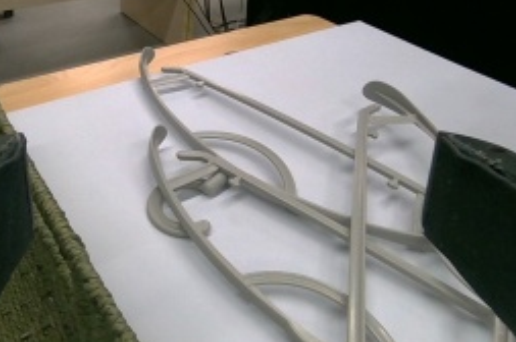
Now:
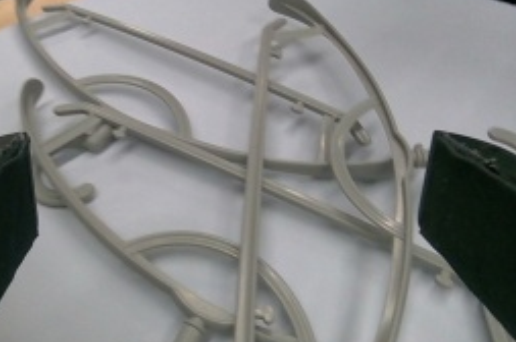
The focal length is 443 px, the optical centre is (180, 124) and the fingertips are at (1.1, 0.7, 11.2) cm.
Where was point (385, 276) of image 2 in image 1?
out of view
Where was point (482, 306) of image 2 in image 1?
out of view
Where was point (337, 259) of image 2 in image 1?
[434, 324]
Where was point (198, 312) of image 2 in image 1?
out of view
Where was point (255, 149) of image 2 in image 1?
[359, 213]
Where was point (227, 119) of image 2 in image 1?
[325, 185]
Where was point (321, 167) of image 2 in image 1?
[418, 239]
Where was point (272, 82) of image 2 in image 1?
[369, 158]
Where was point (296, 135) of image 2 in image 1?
[390, 208]
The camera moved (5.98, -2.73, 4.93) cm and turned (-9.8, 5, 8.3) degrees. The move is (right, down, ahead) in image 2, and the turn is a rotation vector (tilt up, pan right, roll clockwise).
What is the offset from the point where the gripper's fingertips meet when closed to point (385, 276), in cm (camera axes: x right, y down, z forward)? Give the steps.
Same point in image 1: out of view, so can't triangulate
Depth ~ 26.5 cm
Right of the camera ~ 12.4 cm
Down from the camera ~ 9.2 cm
Offset = (right, down, depth) - fingertips = (12.4, 9.2, 26.5) - (1.1, 0.7, 11.2) = (11.3, 8.5, 15.3) cm
Would closing now pinch that exact spot? no
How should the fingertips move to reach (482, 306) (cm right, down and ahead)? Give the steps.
Same point in image 1: out of view, so can't triangulate
Depth ~ 25.1 cm
Right of the camera ~ 17.3 cm
Down from the camera ~ 10.4 cm
Offset = (right, down, depth) - fingertips = (17.3, 10.4, 25.1) - (1.1, 0.7, 11.2) = (16.2, 9.7, 13.9) cm
Would closing now pinch that exact spot? no
